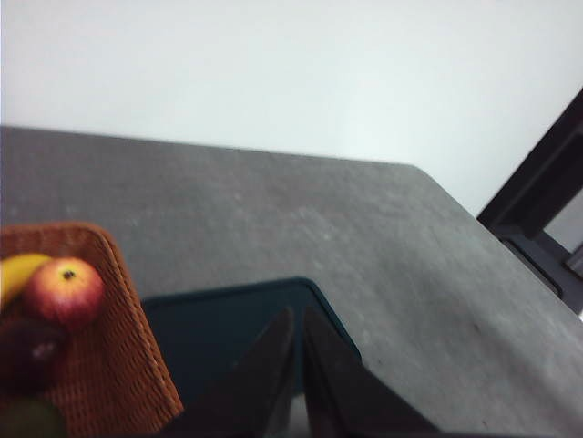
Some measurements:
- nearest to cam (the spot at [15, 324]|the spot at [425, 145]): spot at [15, 324]
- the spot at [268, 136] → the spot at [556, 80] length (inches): 35.8
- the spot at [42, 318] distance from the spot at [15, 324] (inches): 0.9
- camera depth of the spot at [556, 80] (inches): 47.9
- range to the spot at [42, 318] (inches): 14.5
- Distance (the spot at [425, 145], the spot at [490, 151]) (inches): 12.0
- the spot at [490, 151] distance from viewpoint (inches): 52.5
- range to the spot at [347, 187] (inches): 37.3
